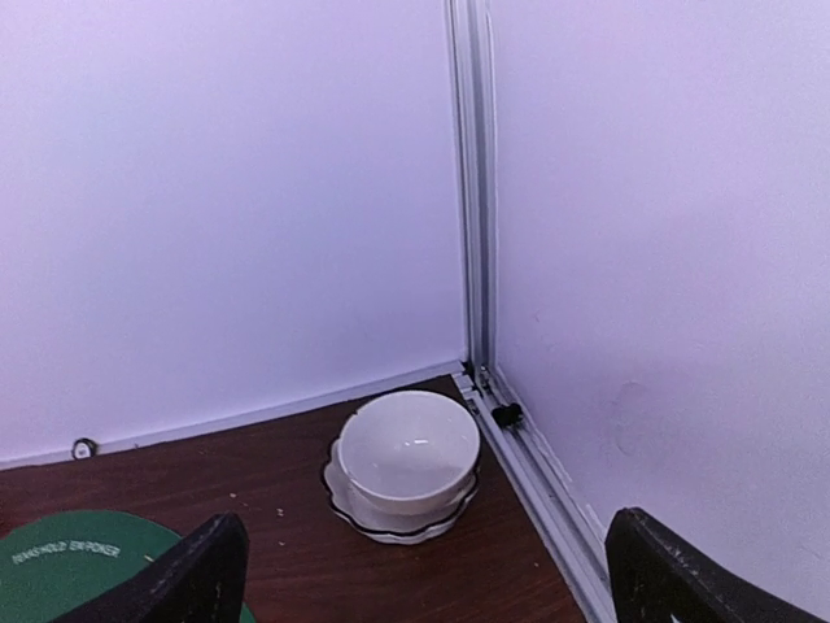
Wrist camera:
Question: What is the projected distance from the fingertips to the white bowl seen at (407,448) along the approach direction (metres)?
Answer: 0.248m

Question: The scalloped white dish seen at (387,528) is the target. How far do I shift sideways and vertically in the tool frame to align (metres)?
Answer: left by 0.030m; down by 0.204m

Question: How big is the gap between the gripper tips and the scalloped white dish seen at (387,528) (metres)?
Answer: 0.263m

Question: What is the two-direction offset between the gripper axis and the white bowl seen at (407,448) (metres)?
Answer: left by 0.015m; down by 0.190m

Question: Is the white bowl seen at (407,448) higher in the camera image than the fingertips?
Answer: yes

